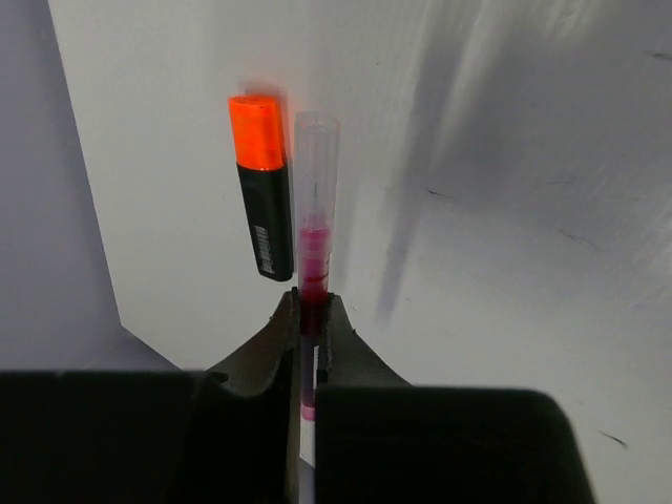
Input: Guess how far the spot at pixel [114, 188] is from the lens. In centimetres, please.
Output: The spot at pixel [114, 188] appears at a camera distance of 31.4 centimetres.
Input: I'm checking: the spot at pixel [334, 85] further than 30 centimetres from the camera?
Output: Nope
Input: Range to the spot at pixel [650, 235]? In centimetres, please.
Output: Along the camera's viewing axis, the spot at pixel [650, 235] is 14.7 centimetres out.
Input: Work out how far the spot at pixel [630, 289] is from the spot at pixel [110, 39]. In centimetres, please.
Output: The actual distance between the spot at pixel [630, 289] and the spot at pixel [110, 39] is close to 29.5 centimetres.
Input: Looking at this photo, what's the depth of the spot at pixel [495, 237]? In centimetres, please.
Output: Measured from the camera, the spot at pixel [495, 237] is 17.8 centimetres away.
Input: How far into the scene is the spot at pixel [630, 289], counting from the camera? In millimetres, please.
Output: The camera is separated from the spot at pixel [630, 289] by 159 millimetres.
